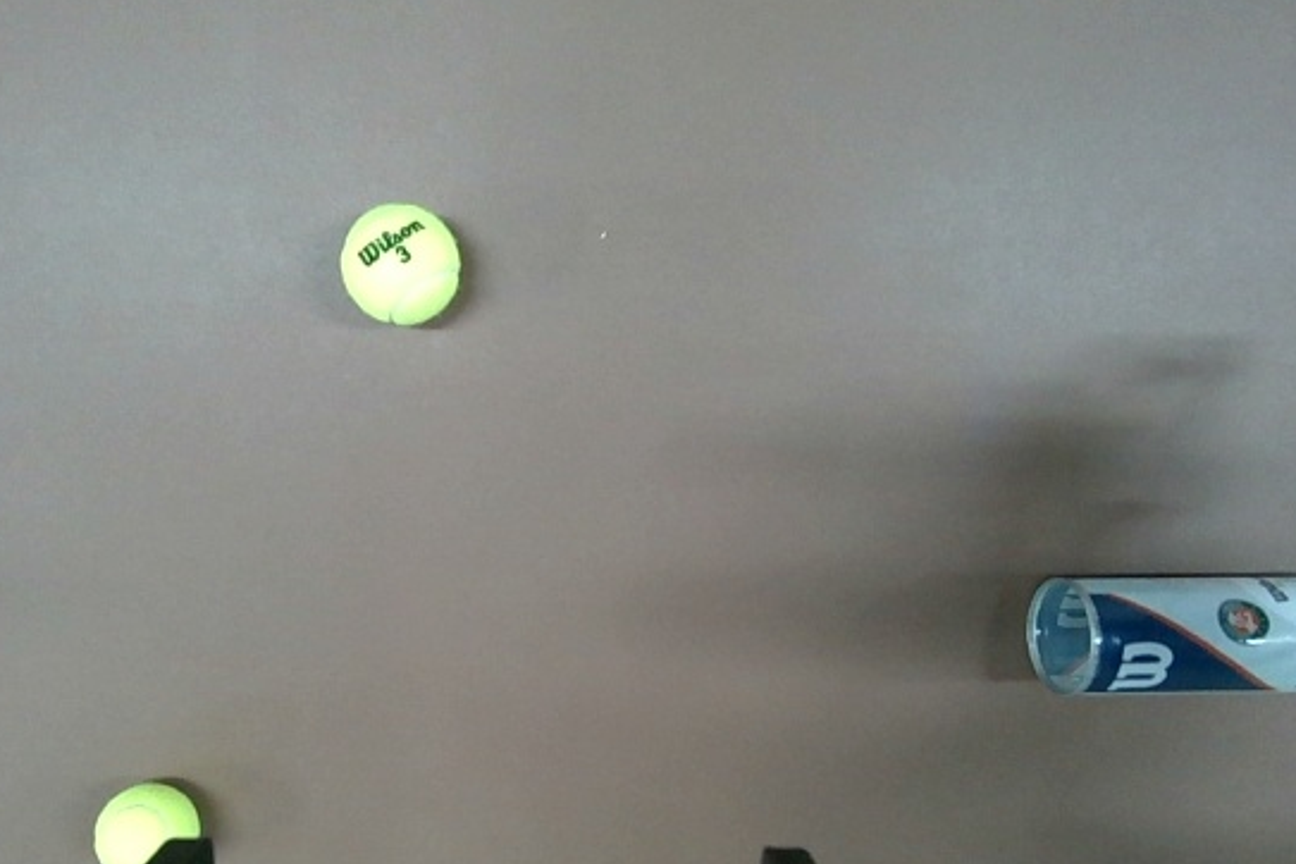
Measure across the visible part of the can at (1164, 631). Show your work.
Actual size ≈ 7.0 cm
Opposite edges: (1164, 579), (1165, 691)
Apparent size = √((1165 − 1164)² + (691 − 579)²) = 112 px
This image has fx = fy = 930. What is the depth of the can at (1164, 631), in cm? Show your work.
Depth = focal length × actual size ÷ apparent size = 930 × 7.0 ÷ 112 = 58.1 cm
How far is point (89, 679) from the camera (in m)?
0.638
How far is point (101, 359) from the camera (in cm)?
58.5
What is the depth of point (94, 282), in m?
0.574
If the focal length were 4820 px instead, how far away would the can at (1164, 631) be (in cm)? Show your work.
Depth = focal length × actual size ÷ apparent size = 4820 × 7.0 ÷ 112 = 301.2 cm
